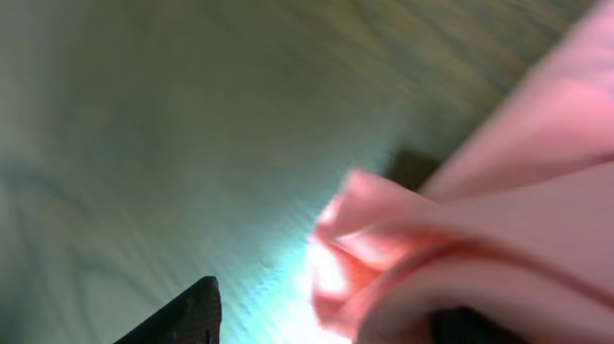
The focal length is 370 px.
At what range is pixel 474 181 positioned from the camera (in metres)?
0.14

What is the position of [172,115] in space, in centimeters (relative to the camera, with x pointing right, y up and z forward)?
(-7.7, 3.3, 21.7)

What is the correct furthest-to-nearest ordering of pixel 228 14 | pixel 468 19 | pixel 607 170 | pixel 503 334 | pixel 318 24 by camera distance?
pixel 228 14 > pixel 318 24 > pixel 468 19 > pixel 607 170 > pixel 503 334

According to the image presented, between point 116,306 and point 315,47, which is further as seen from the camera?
point 116,306

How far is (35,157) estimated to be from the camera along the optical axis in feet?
0.88

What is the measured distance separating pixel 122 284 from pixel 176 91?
0.12 meters

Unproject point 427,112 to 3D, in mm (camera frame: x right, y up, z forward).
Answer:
(53, 26, 159)

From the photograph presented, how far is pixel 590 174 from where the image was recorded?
0.12 m

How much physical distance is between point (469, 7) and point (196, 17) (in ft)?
0.47

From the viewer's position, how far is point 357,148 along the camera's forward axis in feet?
0.56

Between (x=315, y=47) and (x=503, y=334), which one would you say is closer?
(x=503, y=334)

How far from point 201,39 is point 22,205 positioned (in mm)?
187

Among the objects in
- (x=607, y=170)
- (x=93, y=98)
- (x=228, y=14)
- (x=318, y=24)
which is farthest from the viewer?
(x=93, y=98)

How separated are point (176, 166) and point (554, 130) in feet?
0.61

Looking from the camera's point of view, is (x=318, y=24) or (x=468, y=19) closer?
(x=468, y=19)

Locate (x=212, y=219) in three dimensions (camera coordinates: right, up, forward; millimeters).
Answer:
(-51, -26, 205)

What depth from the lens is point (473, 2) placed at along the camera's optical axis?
0.495 feet

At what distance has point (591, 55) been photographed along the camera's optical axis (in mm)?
131

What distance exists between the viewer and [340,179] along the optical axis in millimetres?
175

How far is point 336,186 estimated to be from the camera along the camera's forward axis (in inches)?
6.94

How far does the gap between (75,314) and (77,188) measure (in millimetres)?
84

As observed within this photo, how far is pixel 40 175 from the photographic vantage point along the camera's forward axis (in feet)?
0.87

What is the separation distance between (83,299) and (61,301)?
2.3 centimetres
